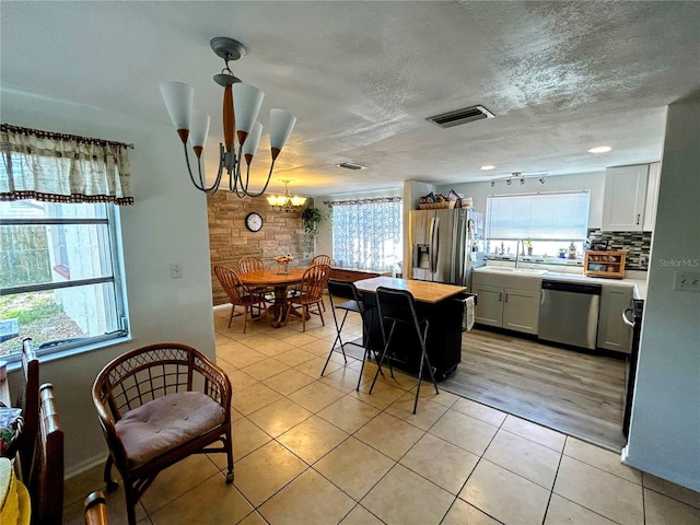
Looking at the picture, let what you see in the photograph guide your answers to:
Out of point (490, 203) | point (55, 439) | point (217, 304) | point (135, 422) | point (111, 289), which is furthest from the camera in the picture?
point (217, 304)

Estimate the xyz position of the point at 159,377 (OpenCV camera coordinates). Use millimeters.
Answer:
(-1366, 826, 2230)

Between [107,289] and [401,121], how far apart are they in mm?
2223

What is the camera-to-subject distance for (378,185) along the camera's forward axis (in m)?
5.25

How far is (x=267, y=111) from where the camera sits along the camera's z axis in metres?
1.89

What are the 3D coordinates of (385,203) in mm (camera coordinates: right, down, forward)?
(663, -1091, 5809)

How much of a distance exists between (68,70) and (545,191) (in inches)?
189

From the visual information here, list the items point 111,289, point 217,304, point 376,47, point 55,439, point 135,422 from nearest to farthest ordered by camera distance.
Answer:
point 55,439 → point 376,47 → point 135,422 → point 111,289 → point 217,304

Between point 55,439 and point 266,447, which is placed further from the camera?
point 266,447

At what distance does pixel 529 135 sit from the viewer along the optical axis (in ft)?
7.75

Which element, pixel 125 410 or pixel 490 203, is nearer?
pixel 125 410

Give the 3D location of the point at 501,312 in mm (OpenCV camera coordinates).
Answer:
(2011, 661, 4137)

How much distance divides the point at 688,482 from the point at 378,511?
177cm

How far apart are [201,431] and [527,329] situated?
3.81 meters

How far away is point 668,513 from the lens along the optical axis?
5.23 feet

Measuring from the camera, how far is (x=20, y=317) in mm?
1753

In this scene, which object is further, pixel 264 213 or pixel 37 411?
pixel 264 213

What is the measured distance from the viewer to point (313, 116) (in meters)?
1.96

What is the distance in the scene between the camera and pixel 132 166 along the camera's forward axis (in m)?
2.02

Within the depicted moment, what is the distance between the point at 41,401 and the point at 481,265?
467cm

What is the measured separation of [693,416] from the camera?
174cm

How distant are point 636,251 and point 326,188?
14.5ft

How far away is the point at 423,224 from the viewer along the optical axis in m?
4.52
